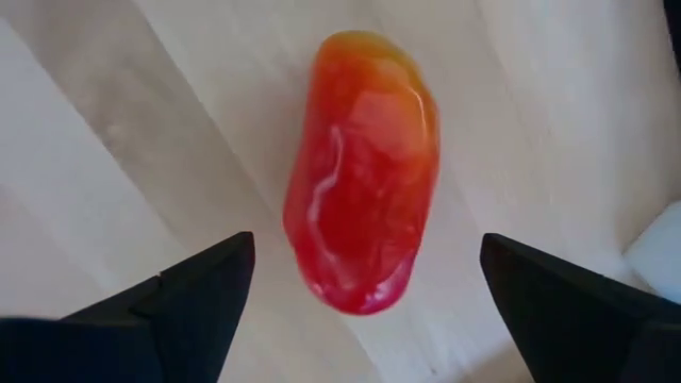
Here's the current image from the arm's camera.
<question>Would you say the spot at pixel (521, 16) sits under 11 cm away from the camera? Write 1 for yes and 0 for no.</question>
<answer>0</answer>
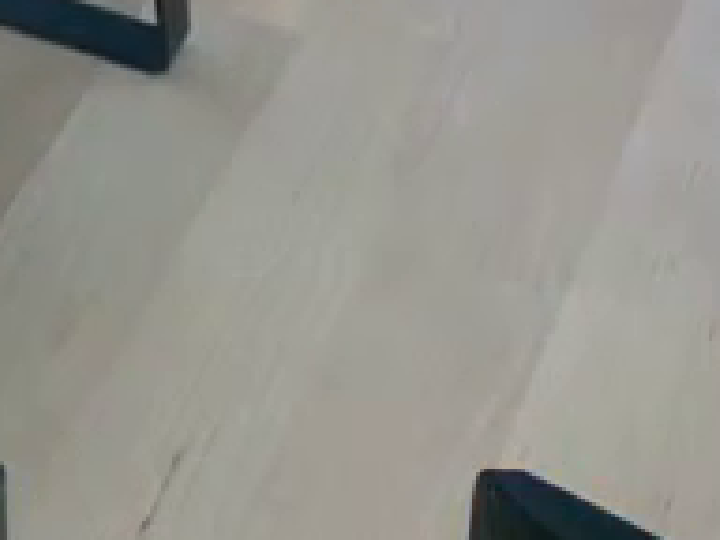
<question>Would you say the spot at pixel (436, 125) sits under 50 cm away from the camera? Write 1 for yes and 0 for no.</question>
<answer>1</answer>
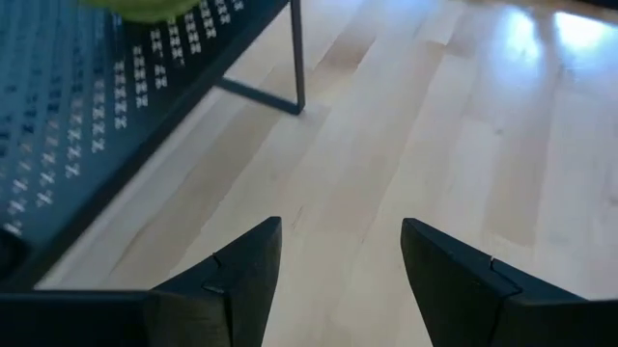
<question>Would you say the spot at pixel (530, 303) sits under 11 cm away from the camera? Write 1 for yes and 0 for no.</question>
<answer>1</answer>
